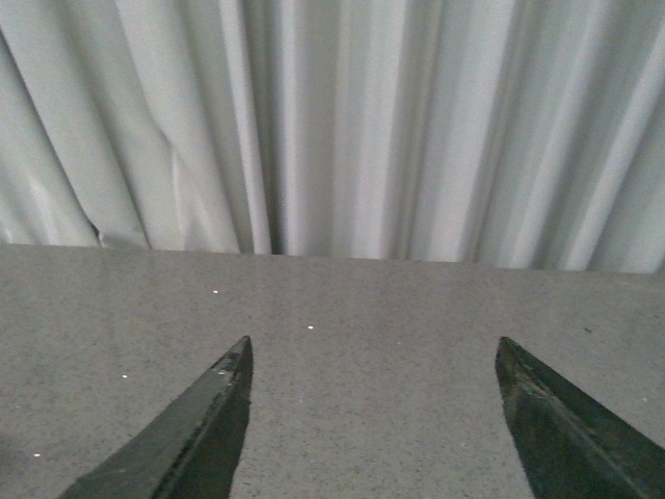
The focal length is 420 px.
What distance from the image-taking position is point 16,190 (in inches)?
26.04

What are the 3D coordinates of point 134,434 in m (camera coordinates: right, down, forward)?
(-0.193, 0.175, 0.399)

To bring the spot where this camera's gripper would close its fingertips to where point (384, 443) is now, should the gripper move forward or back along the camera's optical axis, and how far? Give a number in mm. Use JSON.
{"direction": "forward", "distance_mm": 297}

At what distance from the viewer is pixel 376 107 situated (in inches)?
23.25

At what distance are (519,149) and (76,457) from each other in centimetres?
67.9

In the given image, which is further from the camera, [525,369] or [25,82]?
[25,82]

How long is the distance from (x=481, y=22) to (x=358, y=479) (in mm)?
554

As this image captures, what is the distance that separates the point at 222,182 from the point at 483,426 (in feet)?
1.602

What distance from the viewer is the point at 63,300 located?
1.868ft

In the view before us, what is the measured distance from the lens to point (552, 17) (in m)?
0.539

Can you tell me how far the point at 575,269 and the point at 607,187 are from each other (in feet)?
0.491

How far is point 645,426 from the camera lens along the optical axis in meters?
0.423

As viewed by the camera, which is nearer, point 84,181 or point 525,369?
point 525,369

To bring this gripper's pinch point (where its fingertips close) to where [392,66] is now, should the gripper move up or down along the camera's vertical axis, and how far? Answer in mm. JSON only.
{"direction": "up", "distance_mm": 275}

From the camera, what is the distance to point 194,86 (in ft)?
1.816

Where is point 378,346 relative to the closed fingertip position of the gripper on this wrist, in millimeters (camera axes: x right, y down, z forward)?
(49, 92, 412)

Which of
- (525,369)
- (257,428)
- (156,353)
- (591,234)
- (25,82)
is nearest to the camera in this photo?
(525,369)

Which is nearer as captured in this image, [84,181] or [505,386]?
[505,386]

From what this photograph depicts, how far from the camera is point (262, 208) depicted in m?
0.660

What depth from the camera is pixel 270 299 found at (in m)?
0.587

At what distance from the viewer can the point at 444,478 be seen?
0.369 meters

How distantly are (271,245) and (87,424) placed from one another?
38.7 cm

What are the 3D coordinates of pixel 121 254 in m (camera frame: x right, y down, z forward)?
(-0.348, -0.001, 0.676)

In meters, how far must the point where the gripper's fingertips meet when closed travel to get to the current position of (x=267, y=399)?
0.371

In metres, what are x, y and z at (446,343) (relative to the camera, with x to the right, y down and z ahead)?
(0.142, 0.112, 0.520)

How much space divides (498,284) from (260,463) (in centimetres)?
44.2

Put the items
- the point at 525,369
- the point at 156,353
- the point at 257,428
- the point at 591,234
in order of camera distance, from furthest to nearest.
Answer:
1. the point at 591,234
2. the point at 156,353
3. the point at 257,428
4. the point at 525,369
